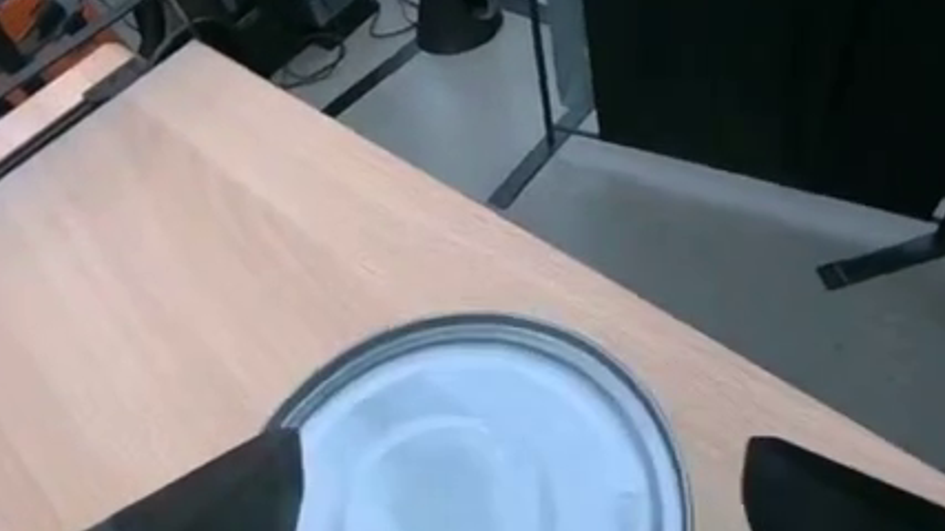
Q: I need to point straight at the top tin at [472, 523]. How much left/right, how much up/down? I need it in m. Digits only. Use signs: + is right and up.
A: (-0.009, -0.018)
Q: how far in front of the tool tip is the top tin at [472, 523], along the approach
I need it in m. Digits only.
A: 0.011
